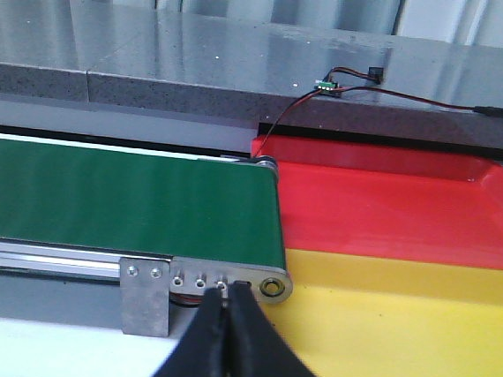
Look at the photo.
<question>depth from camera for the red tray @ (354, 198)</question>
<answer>about 52.0 centimetres</answer>
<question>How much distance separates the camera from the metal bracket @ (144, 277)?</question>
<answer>about 29.2 centimetres</answer>
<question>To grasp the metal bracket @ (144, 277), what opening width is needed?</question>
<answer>about 3.2 centimetres</answer>
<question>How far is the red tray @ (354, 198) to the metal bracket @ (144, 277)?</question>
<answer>about 31.5 centimetres</answer>
